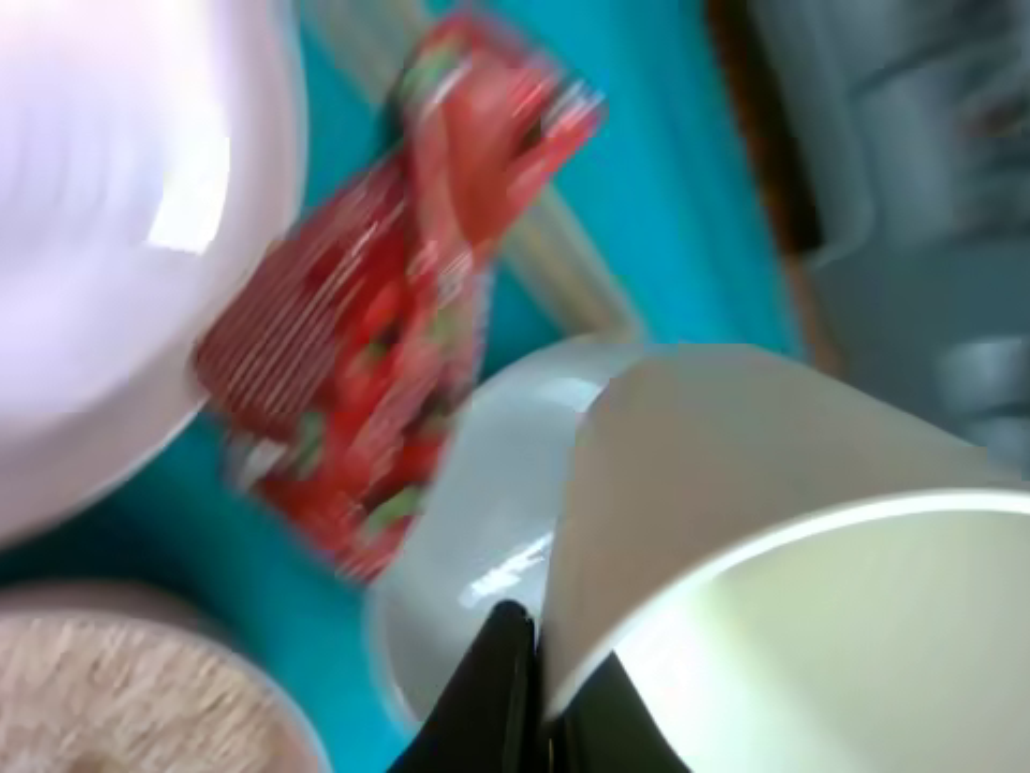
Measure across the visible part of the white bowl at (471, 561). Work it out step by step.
Real size ≈ 11.6 cm
Opposite edges: (398, 707), (592, 341)
Size in the image = √((592 − 398)² + (707 − 341)²) = 414 px
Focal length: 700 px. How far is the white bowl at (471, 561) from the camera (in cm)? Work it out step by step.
Depth = focal length × real size ÷ size in the image = 700 × 11.6 ÷ 414 = 19.6 cm
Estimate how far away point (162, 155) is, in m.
0.16
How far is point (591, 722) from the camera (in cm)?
6.2
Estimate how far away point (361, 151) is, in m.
0.18
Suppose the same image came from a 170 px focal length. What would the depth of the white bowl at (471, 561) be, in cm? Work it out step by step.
Depth = focal length × real size ÷ size in the image = 170 × 11.6 ÷ 414 = 4.8 cm
